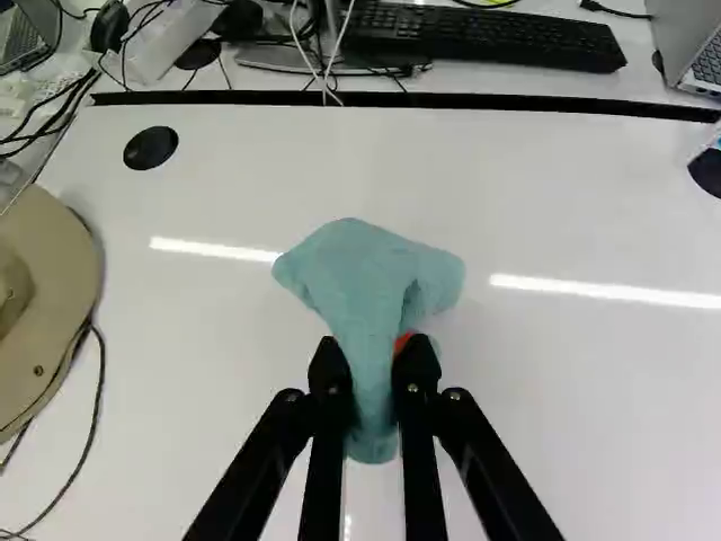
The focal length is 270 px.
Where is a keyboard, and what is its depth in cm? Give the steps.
Pixel: (384, 28)
Endpoints: (347, 27), (620, 47)
Size in pixels = sqrt((620 - 347)^2 + (47 - 27)^2) = 274 px
Actual size: about 42.9 cm
Distance from the camera = focal length * actual size / size in pixels = 270 * 42.9 / 274 = 42.3 cm
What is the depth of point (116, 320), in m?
0.321
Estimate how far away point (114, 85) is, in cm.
46.8
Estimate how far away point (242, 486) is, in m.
0.089
